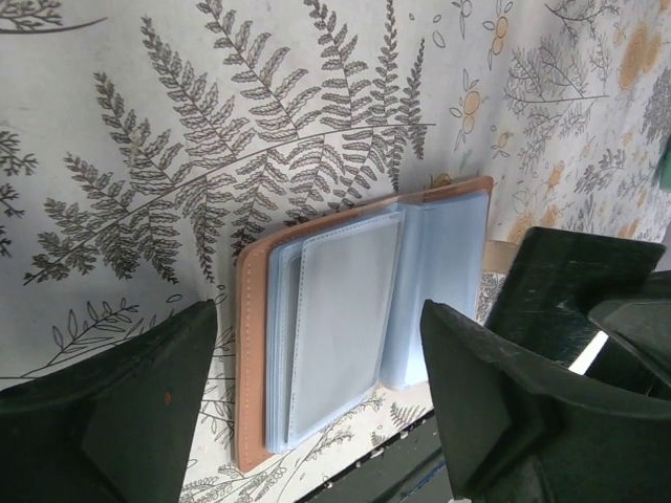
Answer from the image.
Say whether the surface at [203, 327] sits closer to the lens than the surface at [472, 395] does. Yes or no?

no

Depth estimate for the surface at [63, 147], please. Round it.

about 4 inches

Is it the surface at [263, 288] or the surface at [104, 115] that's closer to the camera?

the surface at [104, 115]

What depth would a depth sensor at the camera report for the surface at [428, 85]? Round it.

about 7 inches

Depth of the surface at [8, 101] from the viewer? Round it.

about 4 inches

